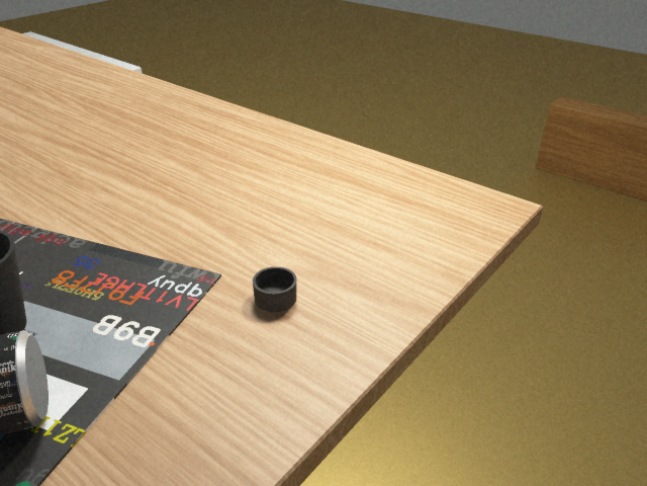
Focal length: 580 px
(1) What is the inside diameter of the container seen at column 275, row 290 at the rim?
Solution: 3.4 centimeters
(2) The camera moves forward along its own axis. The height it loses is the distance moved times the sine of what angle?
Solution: 34 degrees
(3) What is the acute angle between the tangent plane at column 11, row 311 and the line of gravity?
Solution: 8 degrees
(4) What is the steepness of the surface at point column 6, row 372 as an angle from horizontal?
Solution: 35 degrees
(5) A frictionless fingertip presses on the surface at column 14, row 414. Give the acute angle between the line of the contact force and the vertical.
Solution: 87 degrees
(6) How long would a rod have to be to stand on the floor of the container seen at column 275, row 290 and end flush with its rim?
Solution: 1.6 centimeters
